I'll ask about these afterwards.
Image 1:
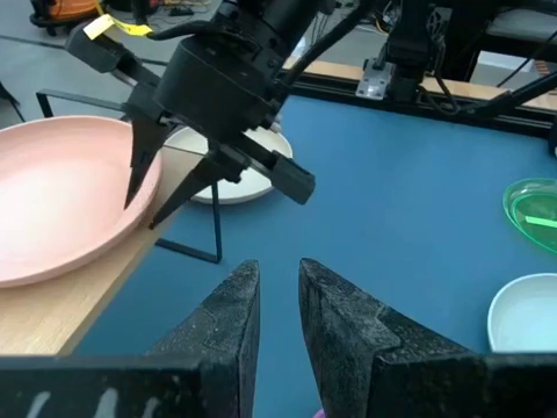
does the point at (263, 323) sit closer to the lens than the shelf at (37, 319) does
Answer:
nope
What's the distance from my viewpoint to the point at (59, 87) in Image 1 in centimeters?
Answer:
It's about 271.6 cm away.
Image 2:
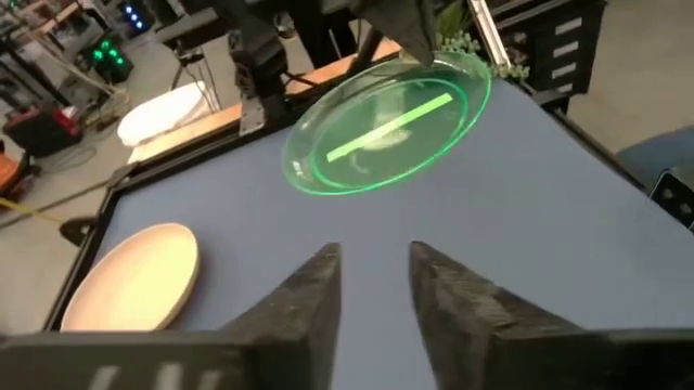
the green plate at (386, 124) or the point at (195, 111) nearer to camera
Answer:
The green plate at (386, 124) is closer to the camera.
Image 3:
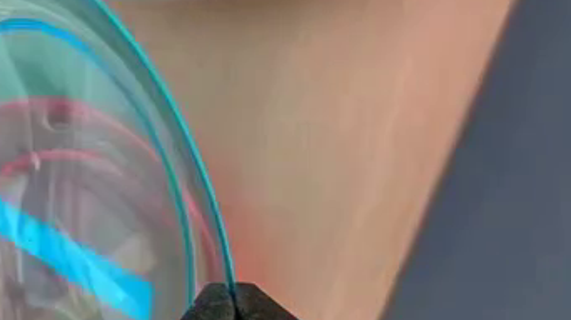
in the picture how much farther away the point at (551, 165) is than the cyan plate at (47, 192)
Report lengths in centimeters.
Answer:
10.7 cm behind.
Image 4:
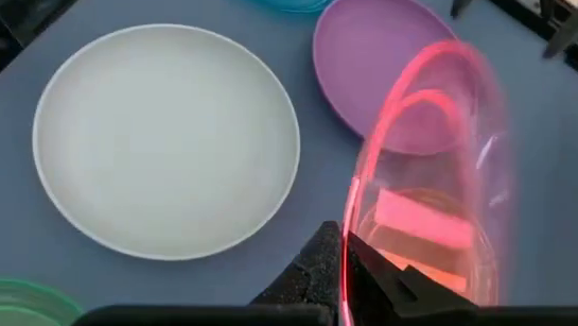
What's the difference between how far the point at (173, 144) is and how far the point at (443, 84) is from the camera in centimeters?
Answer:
I'd say 13.8 cm.
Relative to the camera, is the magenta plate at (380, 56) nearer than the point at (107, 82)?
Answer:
nope
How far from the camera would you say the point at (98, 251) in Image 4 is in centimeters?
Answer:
Close to 25.1 cm.
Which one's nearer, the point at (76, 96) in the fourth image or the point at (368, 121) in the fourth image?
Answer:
The point at (76, 96) in the fourth image is nearer.
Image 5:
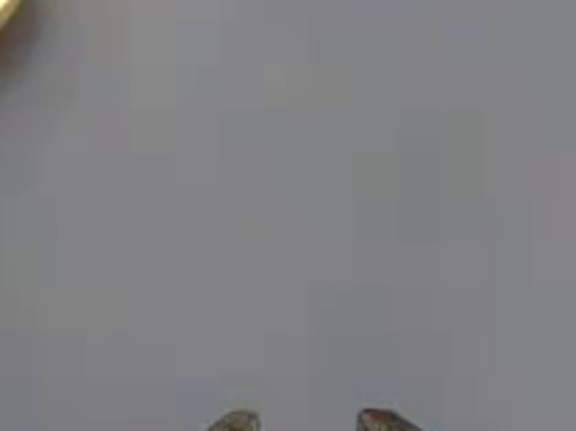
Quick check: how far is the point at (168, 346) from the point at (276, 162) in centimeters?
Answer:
10.7 cm
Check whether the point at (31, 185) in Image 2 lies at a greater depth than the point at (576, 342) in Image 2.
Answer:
yep
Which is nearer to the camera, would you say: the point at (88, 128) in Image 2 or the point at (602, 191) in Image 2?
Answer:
the point at (602, 191) in Image 2
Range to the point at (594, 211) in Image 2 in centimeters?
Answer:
Approximately 34.7 cm.
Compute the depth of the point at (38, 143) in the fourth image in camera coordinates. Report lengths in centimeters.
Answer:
Roughly 23.9 cm from the viewpoint.
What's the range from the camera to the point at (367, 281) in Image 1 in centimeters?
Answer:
Looks like 43.5 cm.
